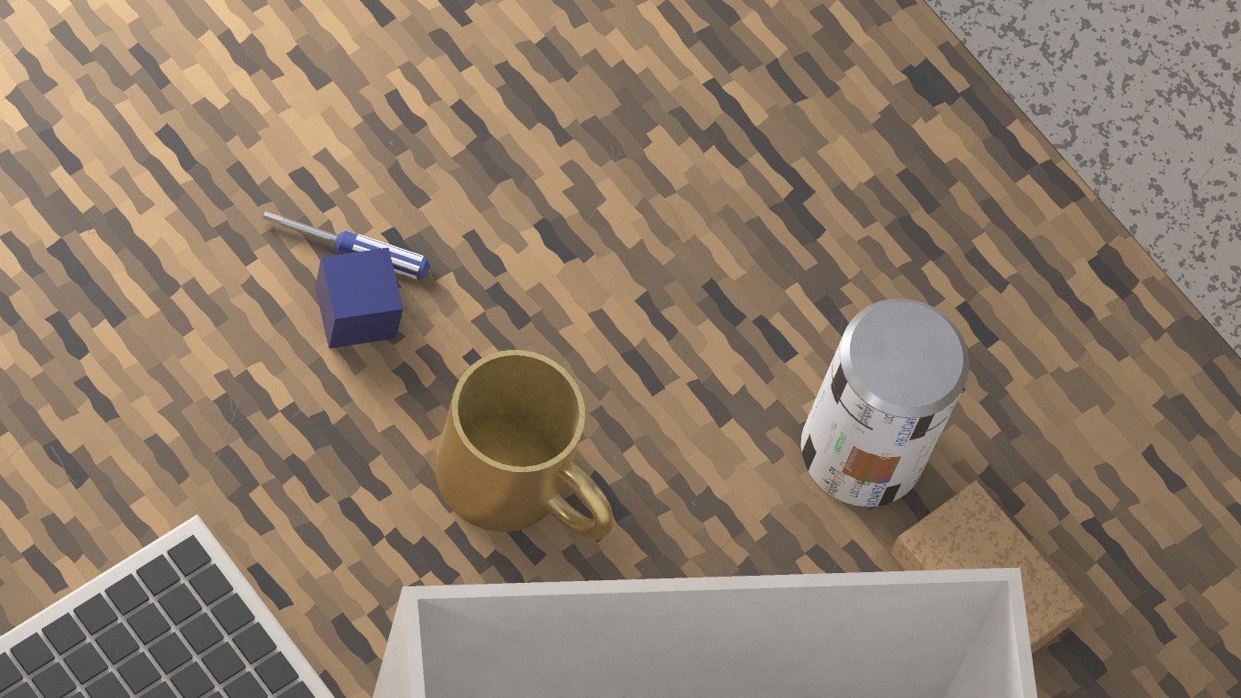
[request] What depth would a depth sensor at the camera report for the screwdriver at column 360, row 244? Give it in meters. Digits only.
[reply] 2.62
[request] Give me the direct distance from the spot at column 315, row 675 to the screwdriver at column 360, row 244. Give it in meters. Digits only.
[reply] 0.24
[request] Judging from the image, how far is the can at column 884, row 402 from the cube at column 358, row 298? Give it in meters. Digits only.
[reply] 0.28
